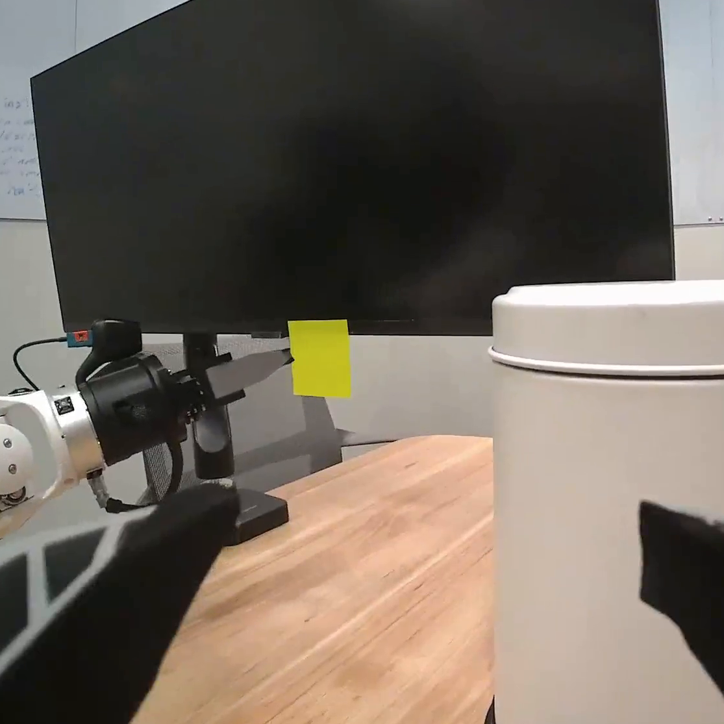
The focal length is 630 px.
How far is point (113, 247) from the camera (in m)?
0.76
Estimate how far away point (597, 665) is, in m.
0.27
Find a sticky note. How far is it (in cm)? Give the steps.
Pixel: (316, 341)
Opposite edges: (318, 320), (321, 396)
Apparent size = sqrt((321 - 318)^2 + (396 - 320)^2) = 76 px
Real size ≈ 7.6 cm
Distance = focal length * real size / apparent size = 630 * 7.6 / 76 = 63.0 cm
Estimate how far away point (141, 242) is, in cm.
73.1
